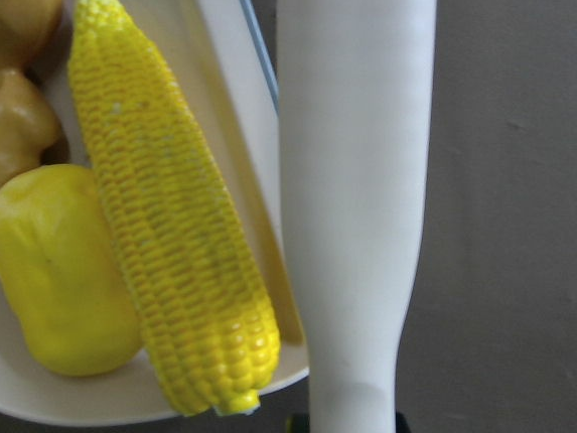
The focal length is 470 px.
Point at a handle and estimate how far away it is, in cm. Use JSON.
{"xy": [355, 30], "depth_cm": 10.3}
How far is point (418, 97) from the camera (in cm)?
10.8
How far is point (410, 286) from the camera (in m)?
0.113
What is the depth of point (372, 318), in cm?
10.8
